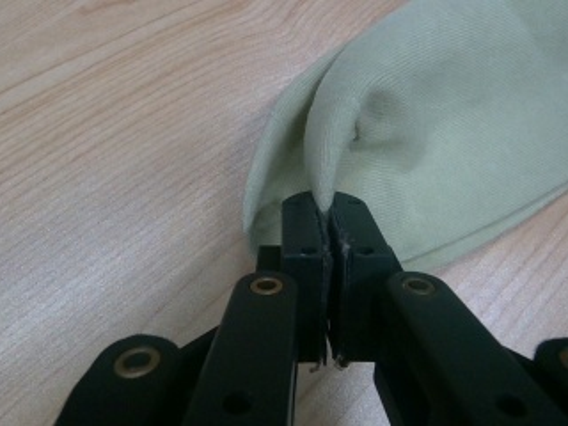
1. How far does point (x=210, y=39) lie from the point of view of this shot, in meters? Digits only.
0.136
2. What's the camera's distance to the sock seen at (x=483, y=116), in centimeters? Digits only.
11.3
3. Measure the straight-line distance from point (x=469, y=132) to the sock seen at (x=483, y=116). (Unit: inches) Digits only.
0.3
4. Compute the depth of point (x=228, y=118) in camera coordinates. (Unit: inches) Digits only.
5.0
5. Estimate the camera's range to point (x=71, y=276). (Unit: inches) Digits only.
4.3
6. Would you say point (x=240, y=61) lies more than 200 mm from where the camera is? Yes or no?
no
